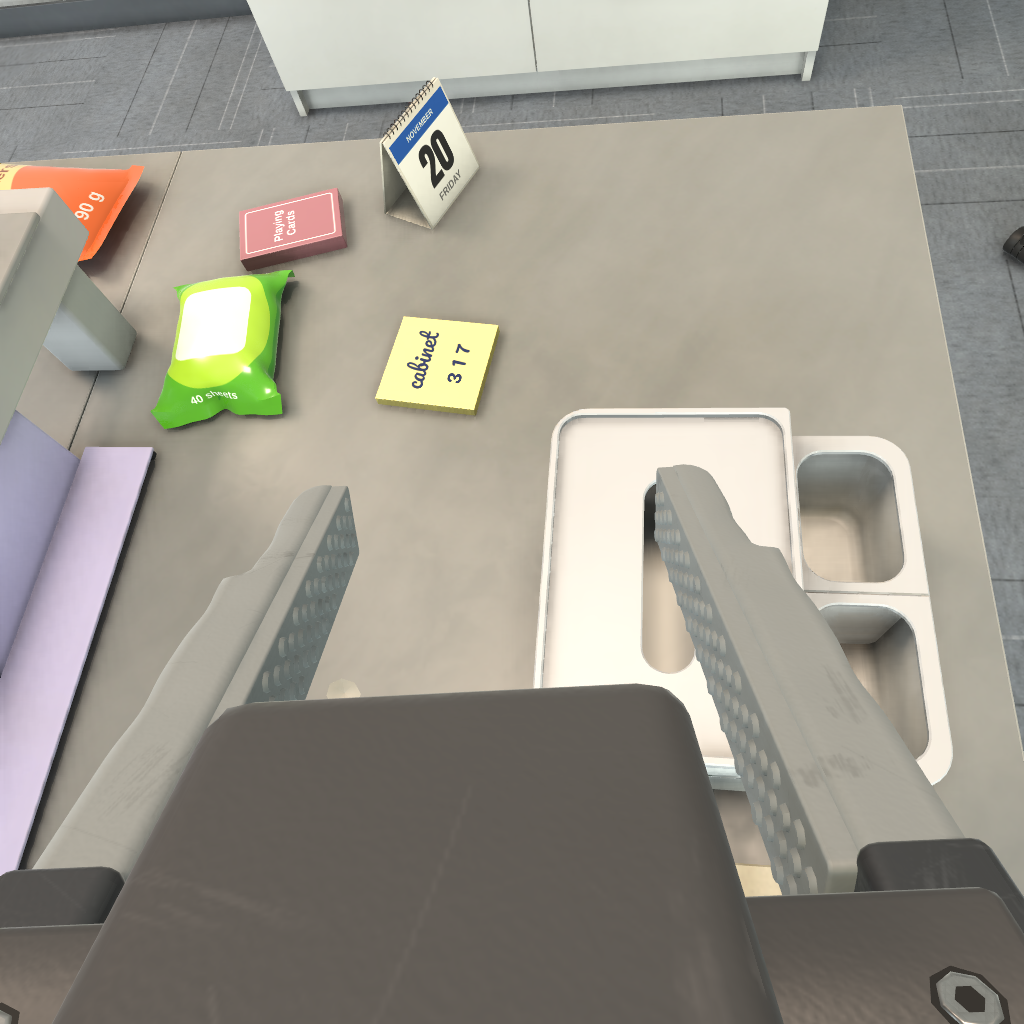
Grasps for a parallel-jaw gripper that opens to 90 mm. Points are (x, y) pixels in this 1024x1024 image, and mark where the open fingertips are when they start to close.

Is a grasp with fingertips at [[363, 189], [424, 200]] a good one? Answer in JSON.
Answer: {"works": false, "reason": "misses"}

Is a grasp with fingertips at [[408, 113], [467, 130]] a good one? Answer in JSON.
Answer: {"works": true}

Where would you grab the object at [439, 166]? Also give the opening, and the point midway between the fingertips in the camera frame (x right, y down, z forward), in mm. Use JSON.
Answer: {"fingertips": [[371, 168], [464, 112]], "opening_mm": 90, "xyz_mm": [-75, -297, 621]}

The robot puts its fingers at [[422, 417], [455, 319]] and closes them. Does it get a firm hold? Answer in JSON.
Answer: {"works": true}

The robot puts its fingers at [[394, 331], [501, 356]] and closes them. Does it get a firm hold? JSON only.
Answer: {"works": true}

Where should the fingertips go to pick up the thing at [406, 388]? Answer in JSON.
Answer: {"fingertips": [[383, 360], [497, 372]]}

